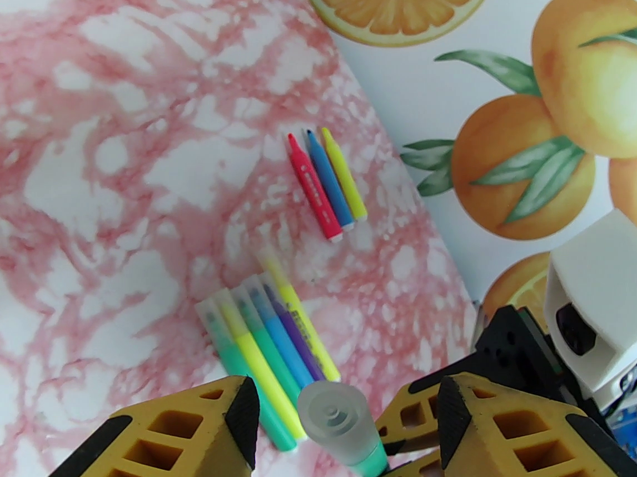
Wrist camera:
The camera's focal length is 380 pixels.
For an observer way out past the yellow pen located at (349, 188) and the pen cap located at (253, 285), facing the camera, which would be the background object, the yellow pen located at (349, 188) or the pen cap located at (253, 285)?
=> The pen cap.
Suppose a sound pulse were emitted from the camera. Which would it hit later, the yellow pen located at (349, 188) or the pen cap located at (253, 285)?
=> The yellow pen.
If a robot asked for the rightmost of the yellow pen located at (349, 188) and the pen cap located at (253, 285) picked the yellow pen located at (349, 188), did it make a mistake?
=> No.
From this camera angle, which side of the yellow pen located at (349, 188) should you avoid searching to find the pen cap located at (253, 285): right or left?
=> Right.
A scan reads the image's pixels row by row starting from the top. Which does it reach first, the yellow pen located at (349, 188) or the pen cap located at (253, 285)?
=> The yellow pen.
